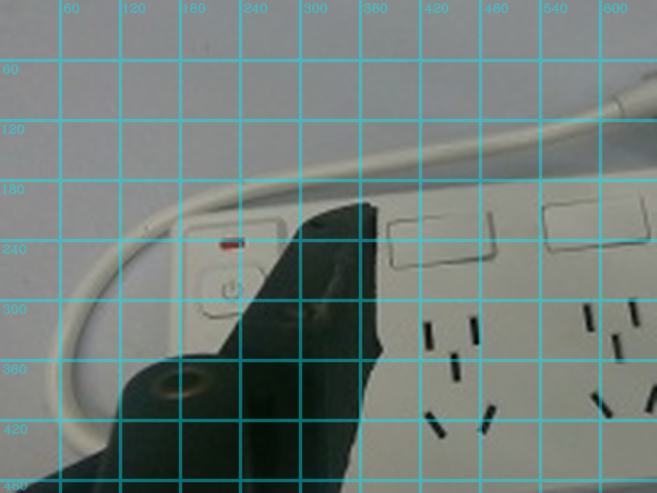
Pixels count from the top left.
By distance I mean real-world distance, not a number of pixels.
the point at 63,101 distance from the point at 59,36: 2.7 centimeters
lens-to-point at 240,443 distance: 6.4 centimeters
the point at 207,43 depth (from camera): 25.7 centimeters
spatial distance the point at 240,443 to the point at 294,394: 1.1 centimeters
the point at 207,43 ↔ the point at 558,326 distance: 15.9 centimeters
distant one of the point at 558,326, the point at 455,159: The point at 455,159
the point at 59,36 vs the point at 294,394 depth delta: 19.4 centimeters
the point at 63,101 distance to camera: 25.9 centimeters
